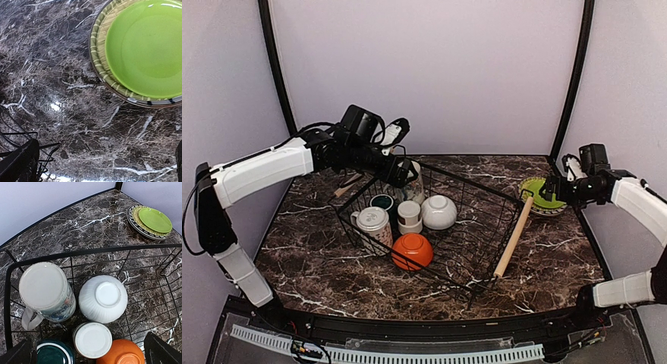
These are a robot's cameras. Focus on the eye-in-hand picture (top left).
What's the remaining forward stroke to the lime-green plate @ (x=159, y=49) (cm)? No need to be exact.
14 cm.
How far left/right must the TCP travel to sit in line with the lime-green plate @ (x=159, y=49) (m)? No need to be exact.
0.07 m to the right, more or less.
